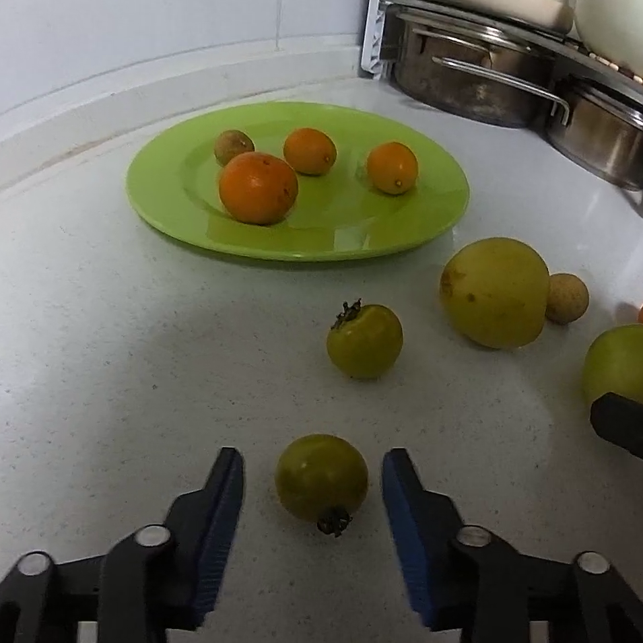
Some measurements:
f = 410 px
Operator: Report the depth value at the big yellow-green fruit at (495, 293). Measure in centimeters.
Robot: ~15.2 cm
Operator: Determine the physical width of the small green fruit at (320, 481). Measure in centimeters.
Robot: ~2.9 cm
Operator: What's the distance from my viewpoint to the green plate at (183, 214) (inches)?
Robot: ~8.1 in
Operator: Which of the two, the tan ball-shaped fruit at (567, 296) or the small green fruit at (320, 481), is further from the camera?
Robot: the tan ball-shaped fruit
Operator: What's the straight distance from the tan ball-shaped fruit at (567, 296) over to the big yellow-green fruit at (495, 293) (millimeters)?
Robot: ~65 mm
